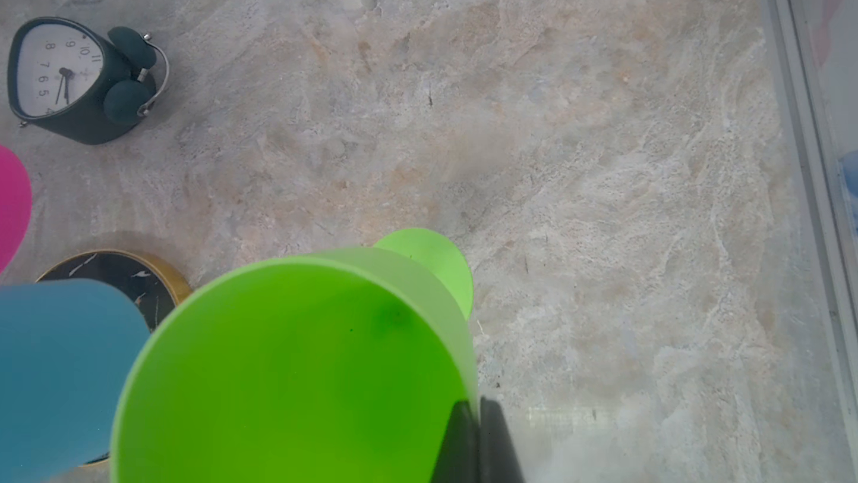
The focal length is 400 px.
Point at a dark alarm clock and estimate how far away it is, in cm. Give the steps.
Pixel: (84, 90)
Edge pixels: (78, 141), (94, 32)
Apparent span = √((94 − 78)² + (141 − 32)²) = 110 px
Actual span ≈ 8.8 cm
Distance = focal length × actual span / apparent span = 400 × 8.8 / 110 = 32.0 cm
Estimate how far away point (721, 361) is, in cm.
32.0
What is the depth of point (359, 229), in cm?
34.7
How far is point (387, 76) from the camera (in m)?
0.369
